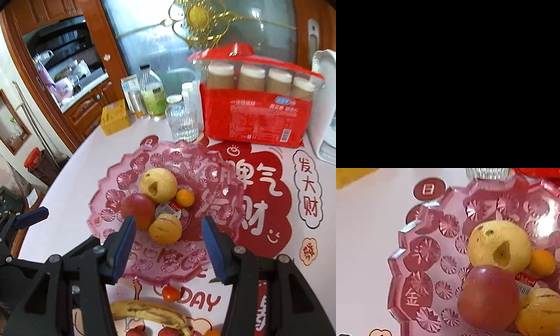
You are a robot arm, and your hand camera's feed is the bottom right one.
depth of the yellow striped fruit at 541,312 (centimeters)	22.2
width (the red apple at 487,297) (centimeters)	6.0
deeper of the yellow pear at 497,245 and the red apple at 487,297	yellow pear
